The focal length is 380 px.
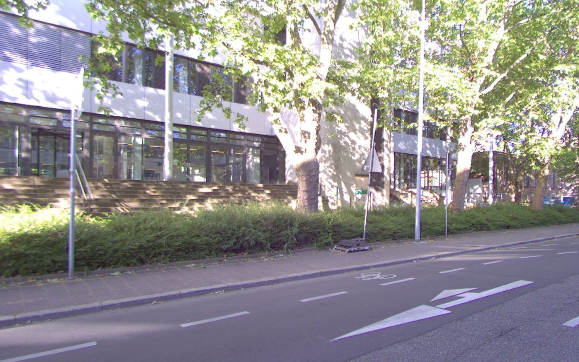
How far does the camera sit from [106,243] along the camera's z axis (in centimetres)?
770

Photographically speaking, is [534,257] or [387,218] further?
[387,218]

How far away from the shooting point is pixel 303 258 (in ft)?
31.0

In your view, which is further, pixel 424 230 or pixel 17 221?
pixel 424 230

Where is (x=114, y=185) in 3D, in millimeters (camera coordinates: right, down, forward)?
(-6927, 165, 15616)

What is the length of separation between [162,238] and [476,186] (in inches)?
1847

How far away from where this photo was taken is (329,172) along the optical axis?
72.4 ft

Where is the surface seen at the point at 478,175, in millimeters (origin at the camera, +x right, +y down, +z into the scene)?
(25831, -745, 51448)

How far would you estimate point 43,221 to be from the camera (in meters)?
8.05

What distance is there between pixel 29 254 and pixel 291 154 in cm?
698

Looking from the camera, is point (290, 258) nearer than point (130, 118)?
Yes

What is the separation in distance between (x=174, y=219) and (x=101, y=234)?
179cm

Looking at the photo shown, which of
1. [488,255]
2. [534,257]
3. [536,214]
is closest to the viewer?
[534,257]

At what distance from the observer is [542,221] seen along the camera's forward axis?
2054 cm

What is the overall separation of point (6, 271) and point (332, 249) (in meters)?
7.28

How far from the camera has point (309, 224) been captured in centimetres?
1056

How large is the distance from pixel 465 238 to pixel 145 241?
11.3 m

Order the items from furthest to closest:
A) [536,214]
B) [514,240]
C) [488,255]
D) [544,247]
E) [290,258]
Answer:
[536,214], [514,240], [544,247], [488,255], [290,258]

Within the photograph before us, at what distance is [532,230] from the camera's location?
1801 cm

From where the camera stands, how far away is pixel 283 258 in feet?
30.3

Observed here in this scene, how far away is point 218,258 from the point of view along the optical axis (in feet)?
29.3

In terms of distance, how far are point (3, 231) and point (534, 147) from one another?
892 inches

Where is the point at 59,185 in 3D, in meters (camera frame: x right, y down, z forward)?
(-8.28, 0.15, 14.24)
